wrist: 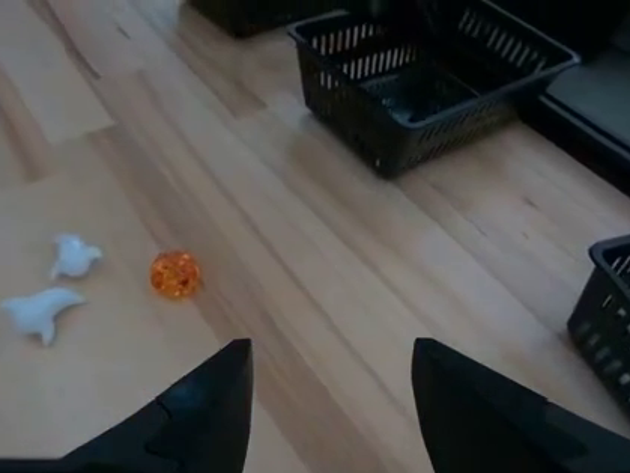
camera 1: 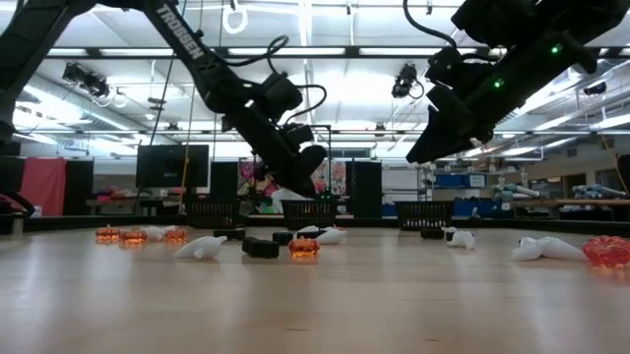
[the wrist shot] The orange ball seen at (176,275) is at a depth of 0.240 m.
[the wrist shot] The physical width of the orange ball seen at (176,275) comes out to 0.025 m.
